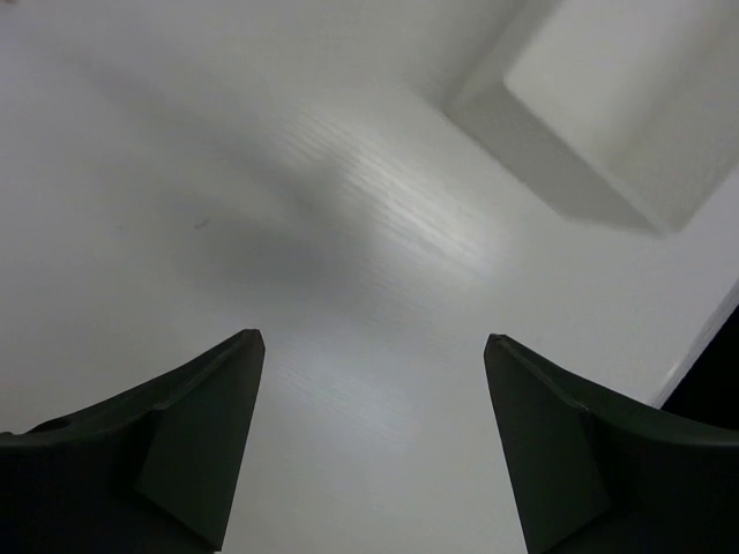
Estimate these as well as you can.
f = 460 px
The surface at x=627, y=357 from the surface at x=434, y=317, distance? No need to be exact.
approx. 0.16 m
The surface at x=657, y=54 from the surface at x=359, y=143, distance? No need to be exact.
approx. 0.21 m
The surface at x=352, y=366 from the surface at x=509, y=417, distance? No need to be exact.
approx. 0.21 m
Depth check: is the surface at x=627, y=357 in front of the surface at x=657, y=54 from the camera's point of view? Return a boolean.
false
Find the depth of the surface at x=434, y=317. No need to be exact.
approx. 0.32 m
